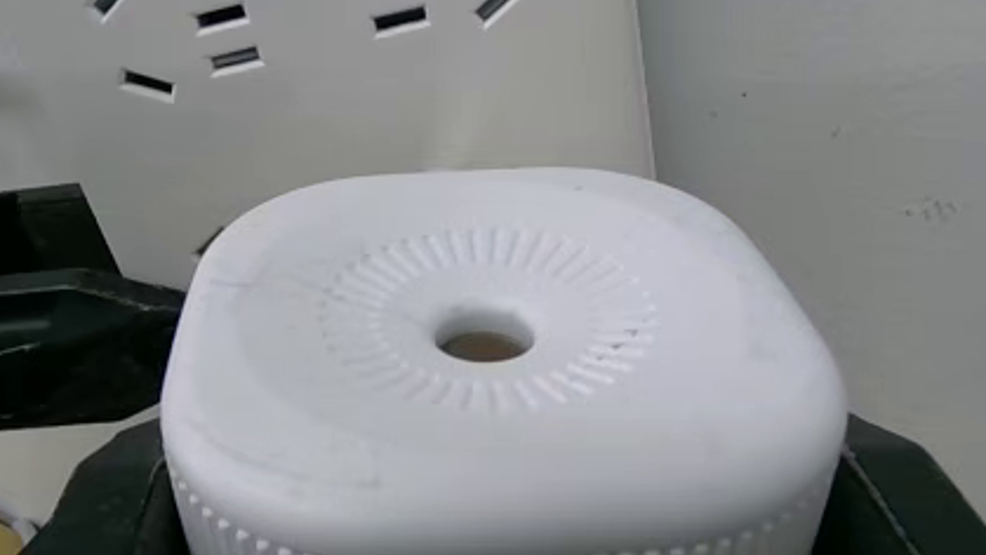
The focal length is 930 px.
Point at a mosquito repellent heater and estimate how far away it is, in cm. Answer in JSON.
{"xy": [490, 447], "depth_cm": 6.6}
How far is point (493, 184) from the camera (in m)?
0.102
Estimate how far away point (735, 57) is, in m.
0.161
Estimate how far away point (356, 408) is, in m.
0.070
